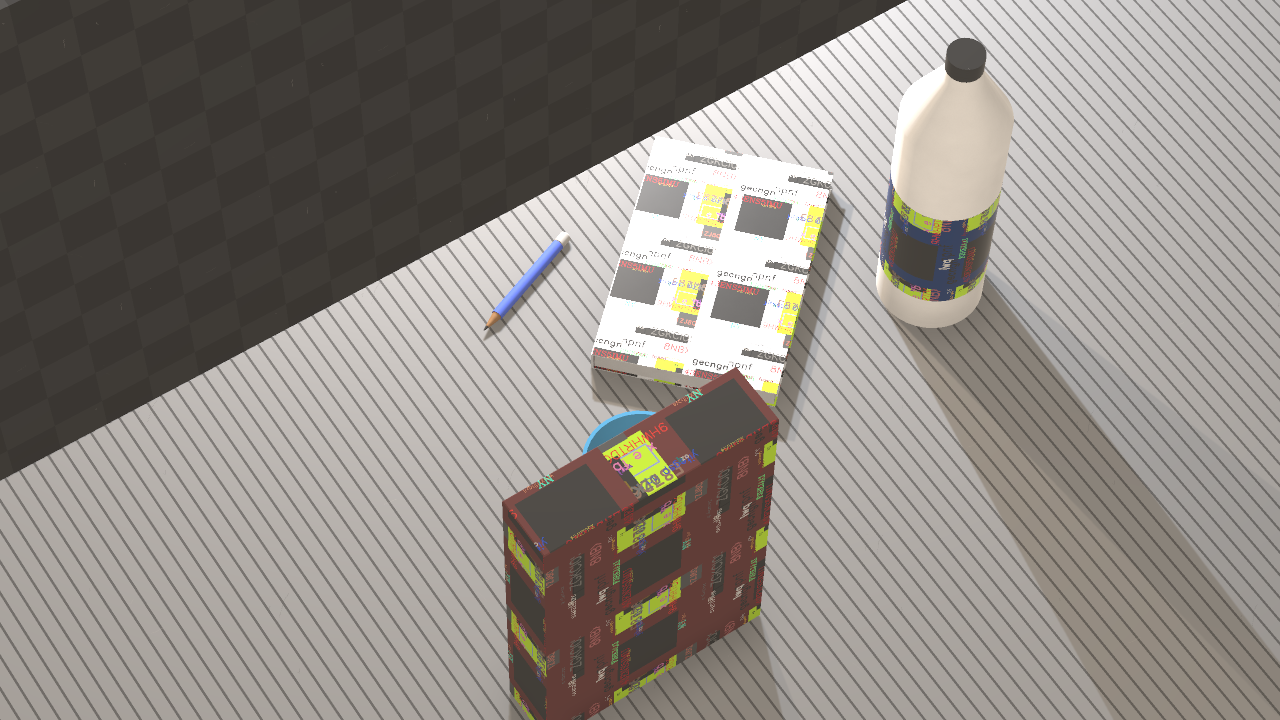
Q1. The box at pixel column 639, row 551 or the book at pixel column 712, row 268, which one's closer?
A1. The box.

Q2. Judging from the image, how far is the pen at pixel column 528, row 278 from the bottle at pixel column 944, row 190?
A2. ~0.37 m.

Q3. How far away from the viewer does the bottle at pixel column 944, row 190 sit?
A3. ~2.54 m.

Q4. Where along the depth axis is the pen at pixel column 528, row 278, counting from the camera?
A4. ~2.71 m.

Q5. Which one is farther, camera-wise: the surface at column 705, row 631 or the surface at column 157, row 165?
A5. The surface at column 157, row 165.

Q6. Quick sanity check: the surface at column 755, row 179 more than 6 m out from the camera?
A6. No.

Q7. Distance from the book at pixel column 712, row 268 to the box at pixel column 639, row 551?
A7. ~0.43 m.

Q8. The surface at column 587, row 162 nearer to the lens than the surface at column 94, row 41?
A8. No.

